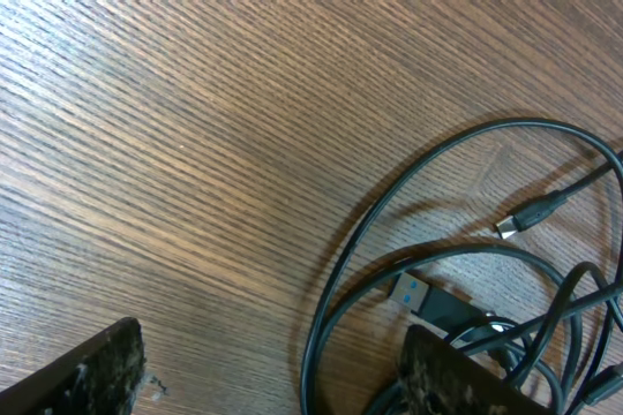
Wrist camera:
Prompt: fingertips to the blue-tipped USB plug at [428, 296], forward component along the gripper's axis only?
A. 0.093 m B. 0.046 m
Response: B

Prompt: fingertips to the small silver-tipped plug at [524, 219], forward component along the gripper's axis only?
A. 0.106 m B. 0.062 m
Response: B

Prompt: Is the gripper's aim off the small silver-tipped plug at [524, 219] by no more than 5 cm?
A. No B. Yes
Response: A

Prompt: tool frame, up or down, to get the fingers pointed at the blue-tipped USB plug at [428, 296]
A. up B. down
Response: B

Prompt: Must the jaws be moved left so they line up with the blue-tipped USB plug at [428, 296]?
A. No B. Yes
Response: A

